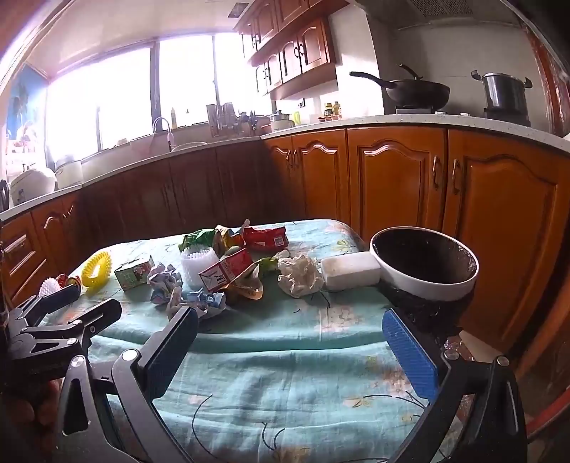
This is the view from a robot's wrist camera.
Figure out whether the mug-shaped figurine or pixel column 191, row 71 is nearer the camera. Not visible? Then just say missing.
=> missing
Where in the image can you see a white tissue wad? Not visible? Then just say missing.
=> column 299, row 274
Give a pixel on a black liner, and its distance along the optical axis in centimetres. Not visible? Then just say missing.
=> column 426, row 264, 38.5 cm
